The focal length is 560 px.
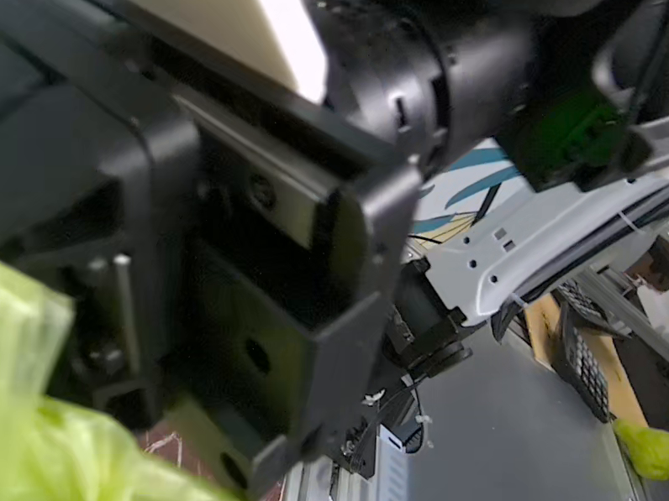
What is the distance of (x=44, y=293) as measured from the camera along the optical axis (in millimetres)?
72

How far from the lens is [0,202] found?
0.230 feet

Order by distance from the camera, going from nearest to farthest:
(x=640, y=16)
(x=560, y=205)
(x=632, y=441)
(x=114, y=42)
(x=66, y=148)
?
(x=66, y=148)
(x=114, y=42)
(x=640, y=16)
(x=560, y=205)
(x=632, y=441)

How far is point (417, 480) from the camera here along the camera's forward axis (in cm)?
57.4

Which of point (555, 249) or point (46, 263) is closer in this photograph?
point (46, 263)

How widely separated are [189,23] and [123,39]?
0.01 metres

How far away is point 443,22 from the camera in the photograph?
0.14 metres

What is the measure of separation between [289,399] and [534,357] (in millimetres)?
888

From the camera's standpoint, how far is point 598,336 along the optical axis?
1100mm

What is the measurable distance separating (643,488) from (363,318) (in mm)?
974

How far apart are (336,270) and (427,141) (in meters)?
0.06

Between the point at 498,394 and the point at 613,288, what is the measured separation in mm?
699

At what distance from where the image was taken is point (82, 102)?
78mm

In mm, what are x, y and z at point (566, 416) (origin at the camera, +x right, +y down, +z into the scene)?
(315, 218, 875)

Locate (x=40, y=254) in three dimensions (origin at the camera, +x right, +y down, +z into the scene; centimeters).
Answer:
(-4.0, 0.1, 7.2)

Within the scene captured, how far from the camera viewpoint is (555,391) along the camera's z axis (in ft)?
2.96

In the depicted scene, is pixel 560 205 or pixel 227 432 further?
pixel 560 205

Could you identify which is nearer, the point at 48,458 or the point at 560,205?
the point at 48,458

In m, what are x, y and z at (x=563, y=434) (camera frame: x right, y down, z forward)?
(0.299, 0.233, 0.842)

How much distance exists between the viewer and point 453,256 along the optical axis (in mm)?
476

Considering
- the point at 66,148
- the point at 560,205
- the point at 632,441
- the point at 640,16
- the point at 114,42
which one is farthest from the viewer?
the point at 632,441

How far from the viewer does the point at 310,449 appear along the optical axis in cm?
10.5

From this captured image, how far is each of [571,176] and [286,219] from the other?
0.13 m
